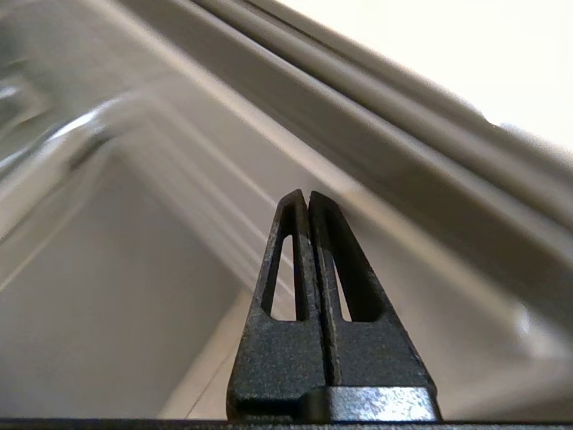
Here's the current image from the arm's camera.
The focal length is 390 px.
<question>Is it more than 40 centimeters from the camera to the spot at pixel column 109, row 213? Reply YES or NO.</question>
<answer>YES</answer>
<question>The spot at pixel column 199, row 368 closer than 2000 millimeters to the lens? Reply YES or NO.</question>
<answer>YES</answer>
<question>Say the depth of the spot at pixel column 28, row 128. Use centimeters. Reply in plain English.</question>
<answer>Seen from the camera, the spot at pixel column 28, row 128 lies at a depth of 45.6 centimeters.</answer>
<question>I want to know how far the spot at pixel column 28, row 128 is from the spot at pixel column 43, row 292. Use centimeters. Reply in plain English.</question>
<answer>Between the spot at pixel column 28, row 128 and the spot at pixel column 43, row 292, the distance is 24.9 centimeters.</answer>
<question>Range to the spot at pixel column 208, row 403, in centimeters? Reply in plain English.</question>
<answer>In camera coordinates, the spot at pixel column 208, row 403 has a depth of 109.6 centimeters.</answer>
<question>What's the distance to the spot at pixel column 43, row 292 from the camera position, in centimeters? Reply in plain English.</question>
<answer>From the lens, the spot at pixel column 43, row 292 is about 56.0 centimeters away.</answer>
